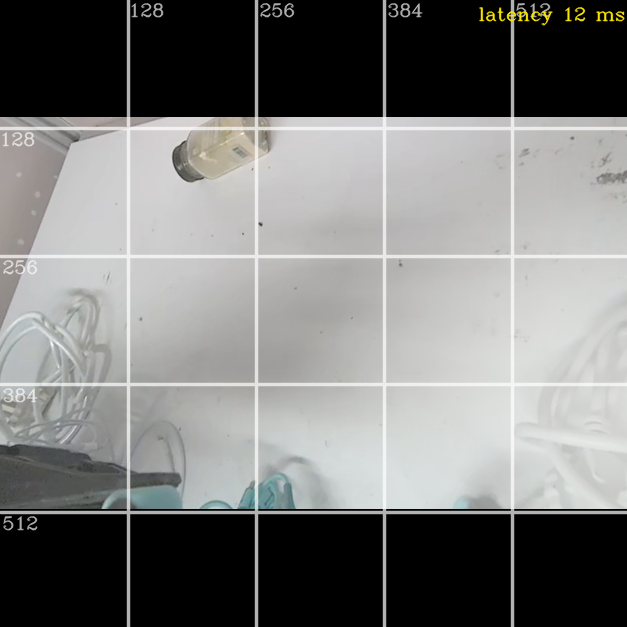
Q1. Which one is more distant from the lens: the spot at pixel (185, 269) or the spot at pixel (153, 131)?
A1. spot at pixel (153, 131)

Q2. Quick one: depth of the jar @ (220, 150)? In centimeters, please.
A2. 50

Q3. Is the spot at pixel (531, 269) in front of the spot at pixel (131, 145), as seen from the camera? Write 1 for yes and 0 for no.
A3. 1

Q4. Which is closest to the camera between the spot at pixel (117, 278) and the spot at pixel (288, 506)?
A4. spot at pixel (288, 506)

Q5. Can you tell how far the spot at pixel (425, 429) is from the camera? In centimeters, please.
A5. 35

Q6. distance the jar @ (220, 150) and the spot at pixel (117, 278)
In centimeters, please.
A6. 21

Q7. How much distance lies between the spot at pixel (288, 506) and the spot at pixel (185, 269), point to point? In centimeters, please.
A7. 27

